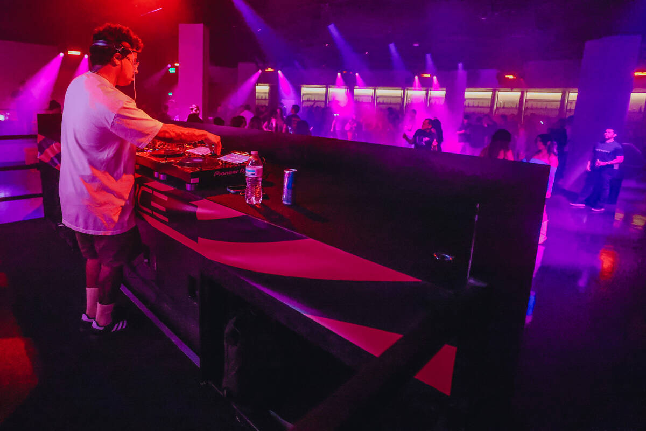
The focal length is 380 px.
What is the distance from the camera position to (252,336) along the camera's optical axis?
1.65m

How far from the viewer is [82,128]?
1959 mm

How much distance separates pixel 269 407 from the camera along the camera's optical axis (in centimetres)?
174

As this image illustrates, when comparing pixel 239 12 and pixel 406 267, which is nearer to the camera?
pixel 406 267

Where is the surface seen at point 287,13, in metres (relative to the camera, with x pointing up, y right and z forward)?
(3.81, -0.68, 7.25)

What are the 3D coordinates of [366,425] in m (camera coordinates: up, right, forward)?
(-0.29, 0.06, 0.52)

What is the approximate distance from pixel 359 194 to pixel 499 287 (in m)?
0.93

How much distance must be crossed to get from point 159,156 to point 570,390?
9.27 ft

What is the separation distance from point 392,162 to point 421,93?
12.6 m

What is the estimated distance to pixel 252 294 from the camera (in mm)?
1522

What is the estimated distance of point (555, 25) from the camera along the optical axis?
23.1 ft

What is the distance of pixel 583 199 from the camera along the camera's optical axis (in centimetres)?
757

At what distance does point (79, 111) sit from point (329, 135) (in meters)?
13.4

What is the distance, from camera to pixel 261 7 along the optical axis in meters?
6.88

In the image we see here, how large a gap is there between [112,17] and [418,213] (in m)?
9.08

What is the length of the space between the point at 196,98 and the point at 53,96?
10085 millimetres

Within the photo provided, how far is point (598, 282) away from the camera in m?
3.66

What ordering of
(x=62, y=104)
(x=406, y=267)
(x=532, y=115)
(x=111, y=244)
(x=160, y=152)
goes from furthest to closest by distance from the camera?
(x=62, y=104), (x=532, y=115), (x=160, y=152), (x=111, y=244), (x=406, y=267)

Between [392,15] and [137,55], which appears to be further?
[392,15]

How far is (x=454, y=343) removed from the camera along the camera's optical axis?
1.30 metres

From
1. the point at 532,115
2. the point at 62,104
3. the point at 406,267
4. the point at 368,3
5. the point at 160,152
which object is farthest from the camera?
the point at 62,104

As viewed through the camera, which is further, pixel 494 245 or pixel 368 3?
pixel 368 3

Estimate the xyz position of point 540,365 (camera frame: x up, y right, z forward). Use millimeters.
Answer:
(-918, 1338, 2361)
